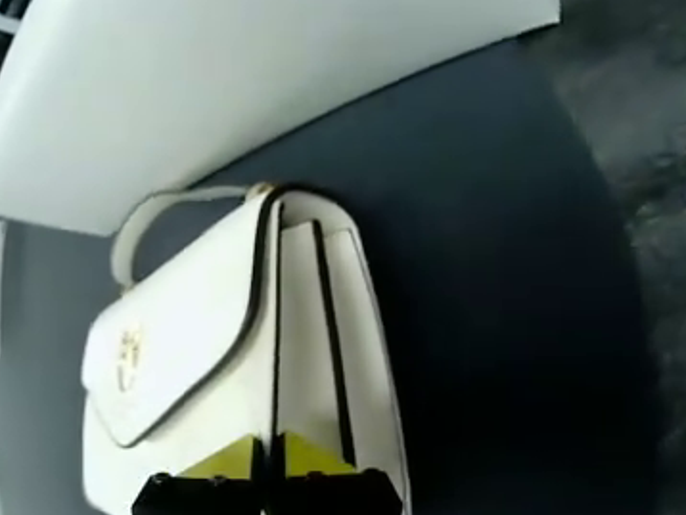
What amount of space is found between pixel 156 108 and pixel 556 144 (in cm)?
19.6

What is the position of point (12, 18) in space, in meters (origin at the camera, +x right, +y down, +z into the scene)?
(-2.062, -1.685, 1.677)

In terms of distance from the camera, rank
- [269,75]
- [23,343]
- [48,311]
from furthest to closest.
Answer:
[23,343] > [48,311] > [269,75]

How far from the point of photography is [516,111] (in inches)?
6.27

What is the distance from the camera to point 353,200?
0.649ft

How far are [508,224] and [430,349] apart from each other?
0.06 meters

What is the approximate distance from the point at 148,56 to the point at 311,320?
13.9cm

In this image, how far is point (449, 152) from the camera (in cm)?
17.5

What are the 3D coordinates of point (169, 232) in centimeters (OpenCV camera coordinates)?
(-12.5, -1.9, 27.7)

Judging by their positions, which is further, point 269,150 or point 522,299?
point 269,150

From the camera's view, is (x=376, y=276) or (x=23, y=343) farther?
(x=23, y=343)

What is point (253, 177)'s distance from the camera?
0.24 meters

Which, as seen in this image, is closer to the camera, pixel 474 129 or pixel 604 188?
pixel 604 188

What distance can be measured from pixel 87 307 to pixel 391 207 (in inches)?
12.93

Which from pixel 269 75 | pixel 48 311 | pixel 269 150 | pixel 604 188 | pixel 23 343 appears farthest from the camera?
pixel 23 343

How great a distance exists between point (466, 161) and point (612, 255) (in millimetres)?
74

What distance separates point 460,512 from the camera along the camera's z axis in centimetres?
14.2

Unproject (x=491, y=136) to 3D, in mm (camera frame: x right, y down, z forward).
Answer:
(66, -52, 164)

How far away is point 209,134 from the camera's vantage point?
8.89 inches

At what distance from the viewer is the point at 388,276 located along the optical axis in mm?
182

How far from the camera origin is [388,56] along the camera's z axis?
0.604 feet

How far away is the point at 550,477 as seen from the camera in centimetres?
12.7

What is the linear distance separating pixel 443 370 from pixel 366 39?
151 mm
